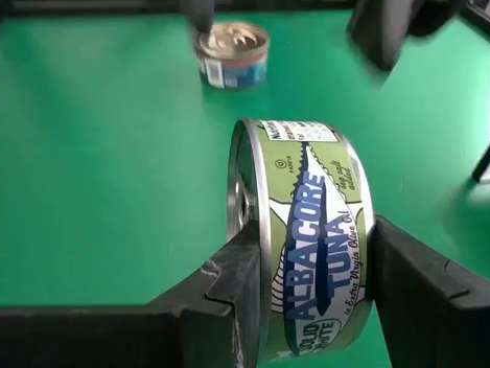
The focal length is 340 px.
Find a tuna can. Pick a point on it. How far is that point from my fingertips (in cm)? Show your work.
Where the fingertips would meet: at (323, 235), depth ≈ 10.9 cm
Tuna can: at (231, 48), depth ≈ 36.2 cm
Ahead = object depth - fingertip depth = 36.2 - 10.9 = 25.3 cm
Right of the fingertips ≈ -7.3 cm
Down from the fingertips ≈ -15.6 cm
Distance = √(ahead² + right² + down²) = √(25.3² + (-7.3)² + (-15.6)²) = 30.6 cm
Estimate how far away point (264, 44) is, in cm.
36.3
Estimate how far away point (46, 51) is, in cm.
41.3
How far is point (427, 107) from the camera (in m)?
0.385
